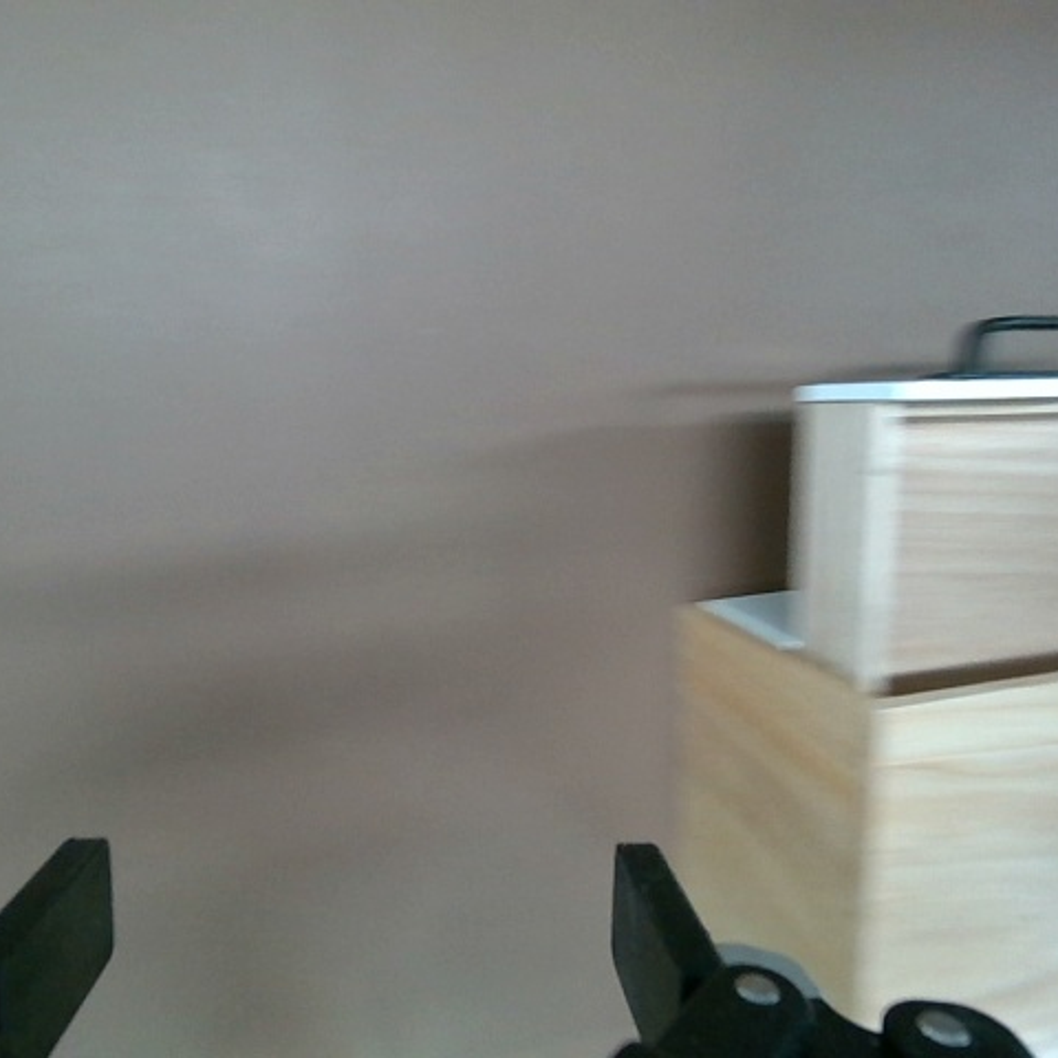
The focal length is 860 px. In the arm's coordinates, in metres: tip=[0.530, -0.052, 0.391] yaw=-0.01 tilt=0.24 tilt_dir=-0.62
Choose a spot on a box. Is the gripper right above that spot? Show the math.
Box: pixel (900, 840)
Where the gripper would land: (279, 503)
Offset right in the image: about 0.307 m
Offset up in the image: about -0.164 m
Image right, in the arm's axes = (cos(yaw), sin(yaw)) = (cos(-0.01), sin(-0.01)) = (1.000, -0.010)
Image up, in the arm's axes = (-sin(yaw), cos(yaw)) = (0.010, 1.000)
Move = offset right * image right + offset up * image up = 0.307 * (1.000, -0.010) + (-0.164) * (0.010, 1.000) = (0.305, -0.167) m
Goal = tip + move = (0.530, -0.052) + (0.305, -0.167) = (0.835, -0.219) m
Distance to move = sqrt(0.305^2 + (-0.167)^2) = 0.348 m
Lined up (within 0.02 m)? 0.348 >= 0.02, so no
